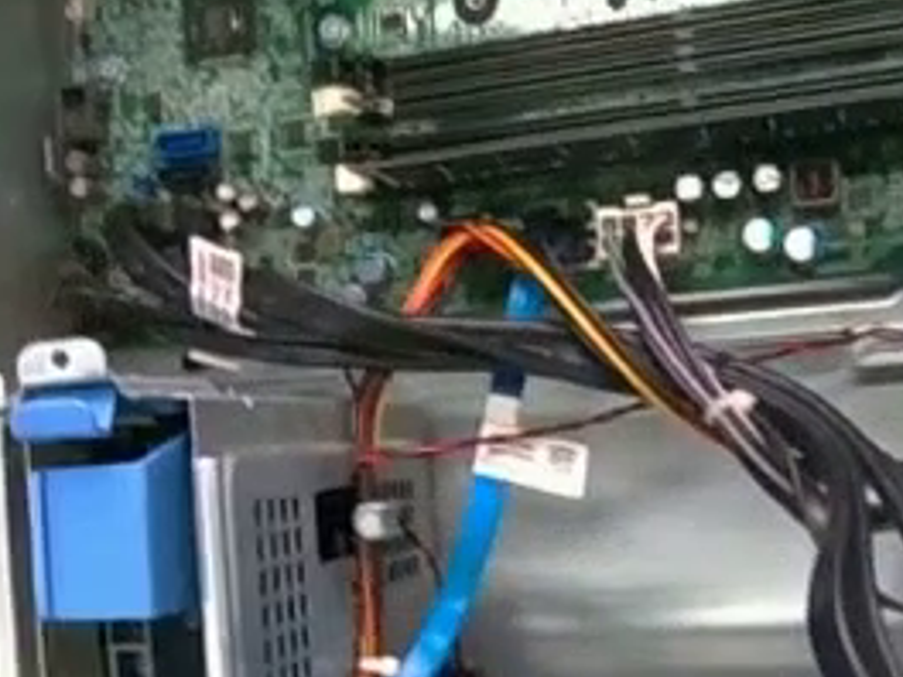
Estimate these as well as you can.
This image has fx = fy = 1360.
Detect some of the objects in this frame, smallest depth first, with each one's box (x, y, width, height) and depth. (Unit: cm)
blue plastic drive bracket: [27, 434, 171, 188]; 23.2 cm
silver metal bracket: [17, 338, 92, 52]; 23.4 cm

